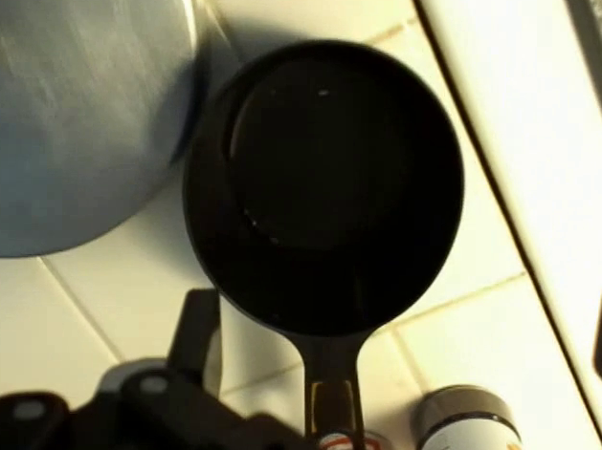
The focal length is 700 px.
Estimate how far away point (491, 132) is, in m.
0.261
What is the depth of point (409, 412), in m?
0.318
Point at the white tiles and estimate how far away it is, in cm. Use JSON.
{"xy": [13, 312], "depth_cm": 29.9}
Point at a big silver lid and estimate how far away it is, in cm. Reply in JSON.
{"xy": [56, 80], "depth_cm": 22.2}
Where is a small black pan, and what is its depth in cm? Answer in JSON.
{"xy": [324, 189], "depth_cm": 26.5}
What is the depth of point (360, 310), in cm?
24.3
